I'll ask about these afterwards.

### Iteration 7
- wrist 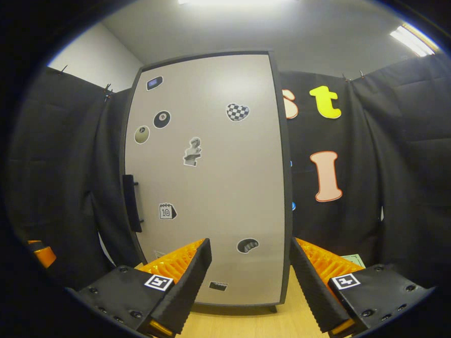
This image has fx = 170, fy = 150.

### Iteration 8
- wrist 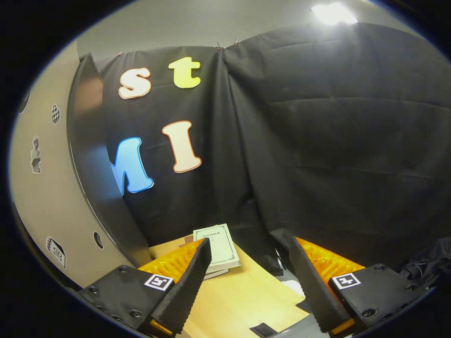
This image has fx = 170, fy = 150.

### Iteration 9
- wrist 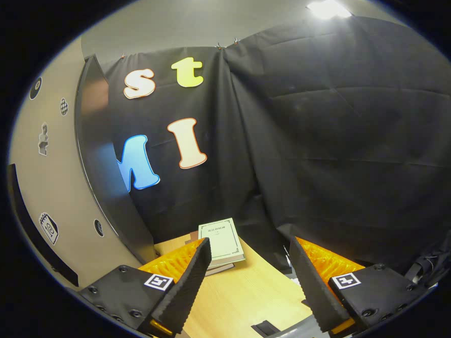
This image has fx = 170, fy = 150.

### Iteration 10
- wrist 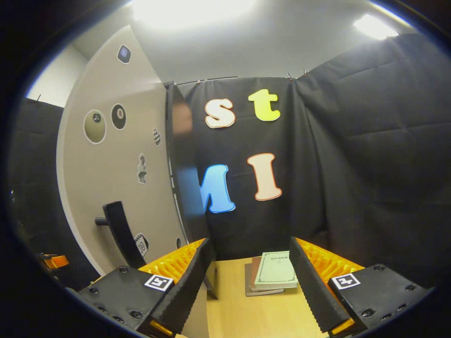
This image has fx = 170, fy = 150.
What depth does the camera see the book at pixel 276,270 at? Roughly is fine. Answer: 509mm
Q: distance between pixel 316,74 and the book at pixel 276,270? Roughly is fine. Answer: 1334mm
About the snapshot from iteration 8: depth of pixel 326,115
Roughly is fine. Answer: 565mm
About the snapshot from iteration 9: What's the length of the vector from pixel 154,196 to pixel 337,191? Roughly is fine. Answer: 923mm
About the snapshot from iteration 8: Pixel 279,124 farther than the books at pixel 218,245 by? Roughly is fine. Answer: 167mm
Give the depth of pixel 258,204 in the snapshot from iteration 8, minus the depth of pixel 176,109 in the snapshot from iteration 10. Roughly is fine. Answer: 448mm
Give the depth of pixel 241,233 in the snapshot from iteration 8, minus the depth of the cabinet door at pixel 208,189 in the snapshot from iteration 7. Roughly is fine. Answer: 685mm
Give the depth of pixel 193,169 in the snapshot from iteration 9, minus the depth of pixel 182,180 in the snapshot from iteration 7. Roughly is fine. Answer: 598mm
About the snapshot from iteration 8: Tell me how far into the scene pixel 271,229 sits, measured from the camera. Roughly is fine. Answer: 862mm
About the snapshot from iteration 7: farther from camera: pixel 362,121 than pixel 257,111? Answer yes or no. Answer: yes
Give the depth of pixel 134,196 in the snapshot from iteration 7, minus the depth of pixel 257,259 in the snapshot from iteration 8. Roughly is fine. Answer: -719mm
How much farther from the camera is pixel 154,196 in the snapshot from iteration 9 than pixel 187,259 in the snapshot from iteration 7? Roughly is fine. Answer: 711mm
